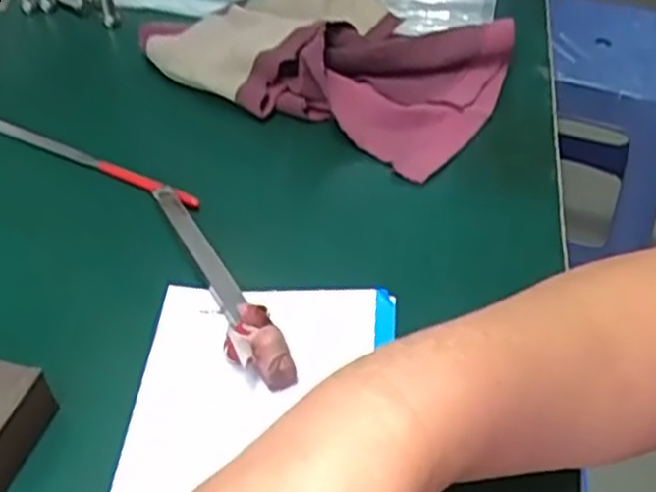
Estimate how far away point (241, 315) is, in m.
0.346
